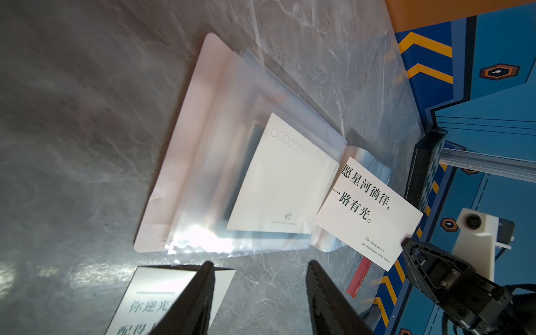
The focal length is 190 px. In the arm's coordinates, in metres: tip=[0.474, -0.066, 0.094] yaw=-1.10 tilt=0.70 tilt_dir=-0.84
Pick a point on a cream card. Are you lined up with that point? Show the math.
Cream card: pixel (157, 285)
Spot straight below the gripper: (205, 210)
Offset right in the picture: about -0.040 m
Offset up in the picture: about -0.047 m
Picture right, in the arm's axes = (cos(yaw), sin(yaw)) = (cos(-1.10), sin(-1.10)) = (0.454, -0.891)
Picture up, in the arm's axes = (-sin(yaw), cos(yaw)) = (0.891, 0.454)
Move = offset right * picture right + offset up * picture up = -0.040 * (0.454, -0.891) + (-0.047) * (0.891, 0.454) = (-0.060, 0.014) m
New position = tip + move = (0.474, -0.066) + (-0.060, 0.014) = (0.414, -0.052) m
Length of the move = sqrt((-0.060)^2 + 0.014^2) = 0.062 m
Lined up (within 0.02 m)? 0.062 >= 0.02, so no
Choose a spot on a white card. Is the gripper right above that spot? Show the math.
White card: pixel (365, 214)
Spot straight below the gripper: (205, 210)
Offset right in the picture: about 0.203 m
Offset up in the picture: about -0.061 m
Picture right, in the arm's axes = (cos(yaw), sin(yaw)) = (cos(-1.10), sin(-1.10)) = (0.454, -0.891)
Picture up, in the arm's axes = (-sin(yaw), cos(yaw)) = (0.891, 0.454)
Move = offset right * picture right + offset up * picture up = 0.203 * (0.454, -0.891) + (-0.061) * (0.891, 0.454) = (0.038, -0.209) m
New position = tip + move = (0.474, -0.066) + (0.038, -0.209) = (0.512, -0.275) m
Length of the move = sqrt(0.038^2 + (-0.209)^2) = 0.212 m
Lined up (within 0.02 m)? 0.212 >= 0.02, so no
